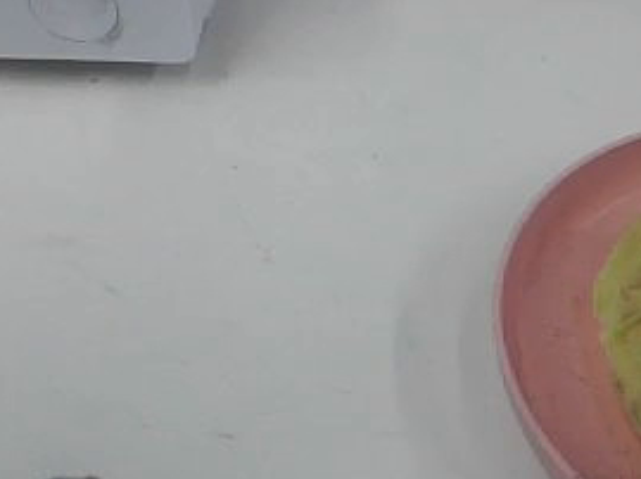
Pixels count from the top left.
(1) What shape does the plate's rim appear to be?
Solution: Round, with a curved edge
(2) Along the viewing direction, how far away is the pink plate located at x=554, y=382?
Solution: 0.409 meters.
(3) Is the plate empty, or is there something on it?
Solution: There is something yellow-green on the plate.
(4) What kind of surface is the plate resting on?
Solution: A plain white surface with small marks
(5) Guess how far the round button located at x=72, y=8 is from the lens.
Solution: 0.505 meters.
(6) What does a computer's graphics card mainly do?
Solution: It processes and produces the images shown on the screen.
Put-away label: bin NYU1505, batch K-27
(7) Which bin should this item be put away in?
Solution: It should go in bin NYU1505.
